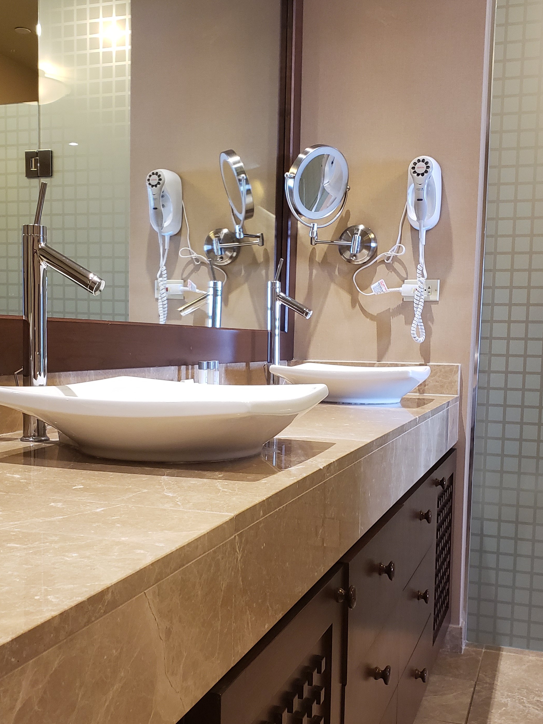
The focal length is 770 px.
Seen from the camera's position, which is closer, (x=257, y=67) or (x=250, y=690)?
(x=250, y=690)

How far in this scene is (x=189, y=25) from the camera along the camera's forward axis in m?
2.08

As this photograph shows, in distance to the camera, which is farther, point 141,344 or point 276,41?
point 276,41

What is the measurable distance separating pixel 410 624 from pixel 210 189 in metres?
1.27

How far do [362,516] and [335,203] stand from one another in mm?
1560

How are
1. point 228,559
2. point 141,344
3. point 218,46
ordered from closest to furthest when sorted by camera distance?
point 228,559
point 141,344
point 218,46

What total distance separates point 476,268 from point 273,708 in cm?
190

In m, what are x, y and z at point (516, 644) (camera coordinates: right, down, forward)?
(0.82, 0.95, 2.57)

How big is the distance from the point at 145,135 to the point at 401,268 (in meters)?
1.05

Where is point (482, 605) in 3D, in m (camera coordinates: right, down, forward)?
(0.72, 0.82, 2.59)

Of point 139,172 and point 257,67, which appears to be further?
point 257,67

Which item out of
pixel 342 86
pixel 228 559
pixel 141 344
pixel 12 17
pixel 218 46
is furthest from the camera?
pixel 342 86

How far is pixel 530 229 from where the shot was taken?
2.51 metres

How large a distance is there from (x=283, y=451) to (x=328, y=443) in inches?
4.3

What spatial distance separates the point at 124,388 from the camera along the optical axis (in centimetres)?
130

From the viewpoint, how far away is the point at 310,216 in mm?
2529

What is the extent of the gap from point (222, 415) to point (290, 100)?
6.46ft

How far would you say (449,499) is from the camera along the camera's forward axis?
2334 millimetres

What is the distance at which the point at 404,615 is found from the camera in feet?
5.31

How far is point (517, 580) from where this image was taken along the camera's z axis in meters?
2.56

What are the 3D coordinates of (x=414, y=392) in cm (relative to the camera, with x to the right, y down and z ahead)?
(47, 10, 253)

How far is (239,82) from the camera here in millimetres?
2318

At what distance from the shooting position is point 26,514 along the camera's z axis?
72 centimetres
